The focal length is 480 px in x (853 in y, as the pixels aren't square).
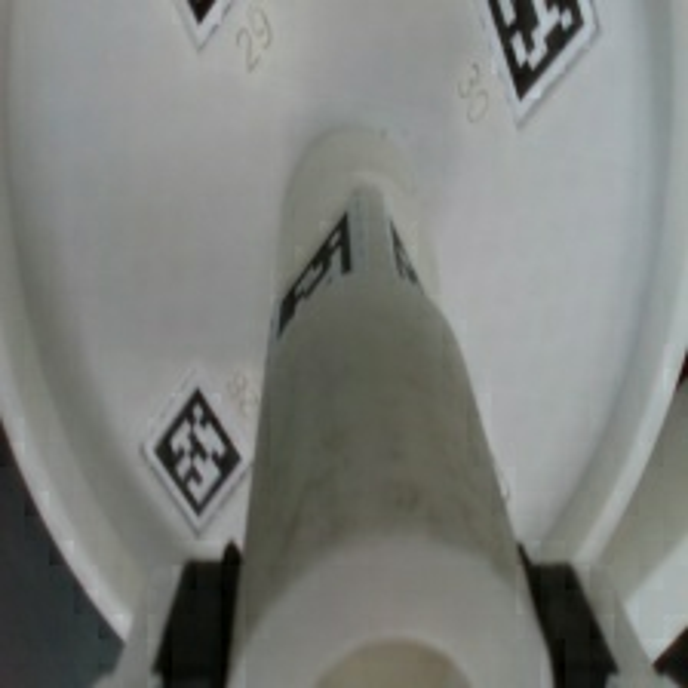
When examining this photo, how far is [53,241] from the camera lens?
13.8 cm

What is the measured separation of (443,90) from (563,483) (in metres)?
0.089

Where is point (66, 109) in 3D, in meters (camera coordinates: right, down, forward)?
(-0.075, -0.034, 0.129)

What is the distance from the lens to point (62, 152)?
0.132 meters

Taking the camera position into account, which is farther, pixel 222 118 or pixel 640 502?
pixel 640 502

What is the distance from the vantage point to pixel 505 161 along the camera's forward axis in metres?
0.139

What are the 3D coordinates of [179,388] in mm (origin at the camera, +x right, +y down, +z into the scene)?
(-53, 9, 152)

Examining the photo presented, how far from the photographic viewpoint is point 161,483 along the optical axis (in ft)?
0.525

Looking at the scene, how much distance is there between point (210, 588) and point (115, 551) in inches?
3.59

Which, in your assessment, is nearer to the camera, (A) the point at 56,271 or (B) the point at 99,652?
(A) the point at 56,271

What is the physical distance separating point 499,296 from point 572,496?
0.052 meters

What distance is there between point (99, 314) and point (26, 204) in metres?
0.025

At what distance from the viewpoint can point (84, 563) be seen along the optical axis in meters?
0.150

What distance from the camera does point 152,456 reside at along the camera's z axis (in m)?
0.157

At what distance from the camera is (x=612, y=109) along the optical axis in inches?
5.39

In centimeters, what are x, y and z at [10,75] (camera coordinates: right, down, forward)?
(-8.7, -3.8, 12.4)

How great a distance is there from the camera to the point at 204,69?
0.129m

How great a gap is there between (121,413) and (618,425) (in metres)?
0.159

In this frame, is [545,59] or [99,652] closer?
[545,59]

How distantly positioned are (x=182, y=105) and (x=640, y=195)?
0.132 meters

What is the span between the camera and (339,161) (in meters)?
0.129
